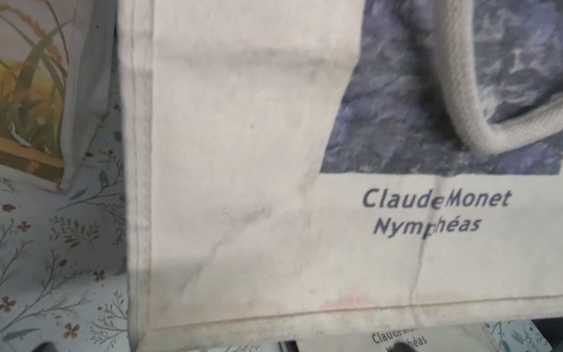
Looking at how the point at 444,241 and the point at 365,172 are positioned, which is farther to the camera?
the point at 444,241

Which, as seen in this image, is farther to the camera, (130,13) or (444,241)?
(444,241)

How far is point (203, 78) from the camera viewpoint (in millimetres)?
113

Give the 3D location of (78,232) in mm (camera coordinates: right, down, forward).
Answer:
(-226, 59, 334)

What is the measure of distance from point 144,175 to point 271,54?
0.204ft

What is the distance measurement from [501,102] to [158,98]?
0.15 metres

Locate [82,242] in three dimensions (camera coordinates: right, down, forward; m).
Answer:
(-0.219, 0.068, 0.331)

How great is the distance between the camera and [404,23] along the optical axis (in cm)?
13.2

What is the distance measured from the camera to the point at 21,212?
311 millimetres

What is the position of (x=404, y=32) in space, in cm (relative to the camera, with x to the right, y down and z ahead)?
(4.4, -5.1, 13.4)

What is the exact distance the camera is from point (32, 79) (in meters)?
0.25

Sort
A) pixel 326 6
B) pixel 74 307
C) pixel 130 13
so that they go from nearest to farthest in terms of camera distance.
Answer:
1. pixel 130 13
2. pixel 326 6
3. pixel 74 307

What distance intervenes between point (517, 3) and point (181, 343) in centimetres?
19.2

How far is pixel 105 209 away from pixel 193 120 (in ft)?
1.02

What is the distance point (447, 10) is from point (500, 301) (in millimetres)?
165

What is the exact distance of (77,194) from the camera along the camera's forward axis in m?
0.36

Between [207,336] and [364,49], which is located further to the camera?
[207,336]

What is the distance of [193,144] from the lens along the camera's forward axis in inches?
4.78

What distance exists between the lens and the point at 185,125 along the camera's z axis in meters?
0.12

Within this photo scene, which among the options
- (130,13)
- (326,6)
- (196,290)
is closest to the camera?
(130,13)

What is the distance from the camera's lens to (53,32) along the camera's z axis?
0.22 metres

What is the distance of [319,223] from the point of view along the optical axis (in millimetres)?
158

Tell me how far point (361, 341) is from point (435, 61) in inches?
15.93
